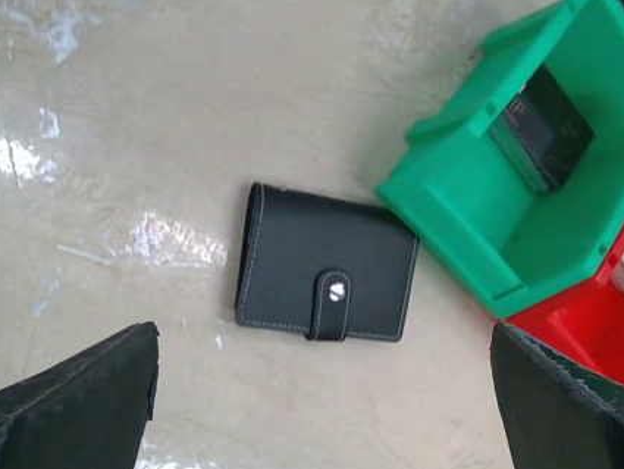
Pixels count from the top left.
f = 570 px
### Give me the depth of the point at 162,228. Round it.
Measured from the camera, the point at 162,228 is 0.30 m away.

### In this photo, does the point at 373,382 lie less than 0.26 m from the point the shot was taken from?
no

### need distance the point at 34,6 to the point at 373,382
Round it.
The estimated distance from the point at 373,382 to the point at 34,6 is 0.27 m.

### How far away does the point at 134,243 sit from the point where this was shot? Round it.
The z-distance from the camera to the point at 134,243 is 0.30 m.

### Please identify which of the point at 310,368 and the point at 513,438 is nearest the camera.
The point at 310,368 and the point at 513,438 differ in depth, and the closer of them is the point at 513,438.

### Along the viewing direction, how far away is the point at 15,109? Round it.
In this image, the depth of the point at 15,109 is roughly 0.28 m.

